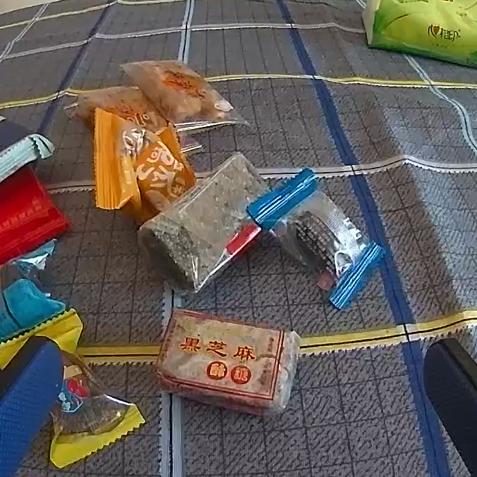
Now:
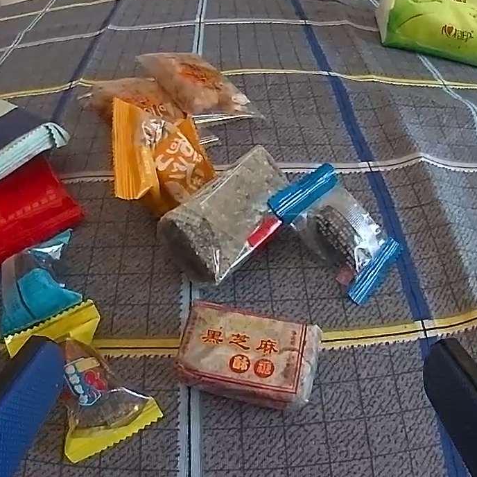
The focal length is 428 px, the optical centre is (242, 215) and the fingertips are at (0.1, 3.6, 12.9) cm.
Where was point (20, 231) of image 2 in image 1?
[7, 242]
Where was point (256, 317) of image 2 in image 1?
[235, 324]
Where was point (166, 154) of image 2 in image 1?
[147, 163]
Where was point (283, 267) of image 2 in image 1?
[265, 273]
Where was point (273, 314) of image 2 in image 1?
[253, 320]
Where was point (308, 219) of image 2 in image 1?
[288, 225]
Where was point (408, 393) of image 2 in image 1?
[389, 398]
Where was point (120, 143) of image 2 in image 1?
[102, 154]
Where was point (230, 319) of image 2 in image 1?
[208, 326]
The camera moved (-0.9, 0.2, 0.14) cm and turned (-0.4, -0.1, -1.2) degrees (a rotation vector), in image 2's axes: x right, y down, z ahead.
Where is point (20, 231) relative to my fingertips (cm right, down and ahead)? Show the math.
Same point in image 1: (7, 242)
Lens distortion: too large to triangulate
Depth by eye ≈ 20.6 cm
Right of the camera ≈ -11.8 cm
Down from the camera ≈ 0.8 cm
From the fingertips = (right, down, depth) - fingertips = (-11.8, 0.8, 20.6) - (0.1, 3.6, 12.9) = (-11.9, -2.8, 7.7) cm
Between the fingers? no
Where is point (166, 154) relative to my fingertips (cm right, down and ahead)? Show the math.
Same point in image 1: (147, 163)
Lens distortion: small
Corrected for the turn = (147, 163) rotated by (0.4, 0.1, 1.2) degrees = (149, 158)
Shift in x = 149 - 166 = -17 px
Pixels from centre = 149 - 242 = -93 px
Depth = (focal length × move right - pixels from centre × move ahead) / shift = (428 × (-0.9) - (-93) × 0.14) / (-17) = (-385.2 - (-13.02)) / (-17) = -372.18 / (-17) = 21.9 cm
Right of the camera = (x - centre x) × depth / focal length = (166 - 242) × 21.9 / 428 = -3.9 cm
Down from the camera = (y - centre y) × depth / focal length = (154 - 215) × 21.9 / 428 = -3.1 cm
From the fingertips = (right, down, depth) - fingertips = (-3.9, -3.1, 21.9) - (0.1, 3.6, 12.9) = (-4.0, -6.7, 9.0) cm
Between the fingers? no
